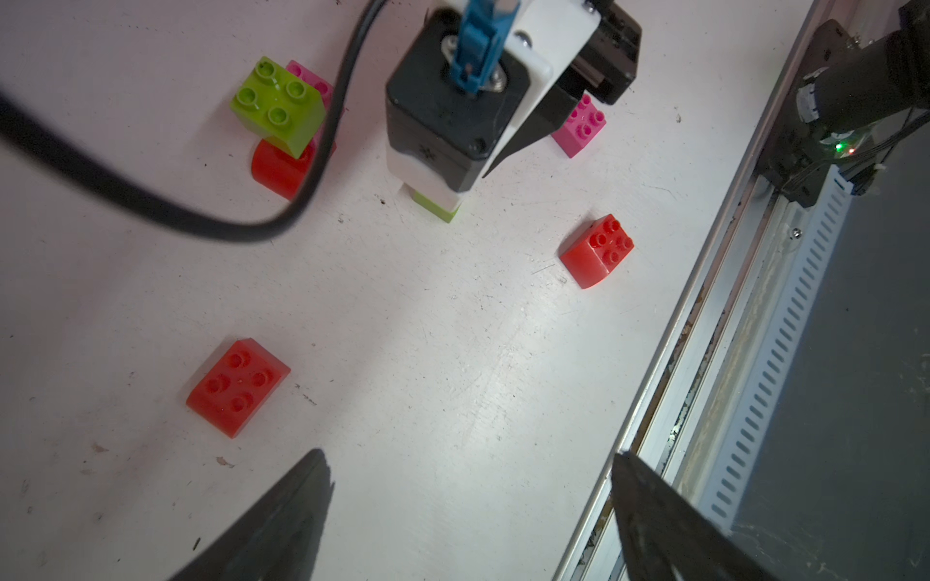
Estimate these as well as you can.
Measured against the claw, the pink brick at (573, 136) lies right.
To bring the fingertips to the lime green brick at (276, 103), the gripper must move 0.096 metres left, 0.091 metres up and 0.124 metres forward.
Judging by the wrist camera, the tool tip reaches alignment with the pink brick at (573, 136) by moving up.
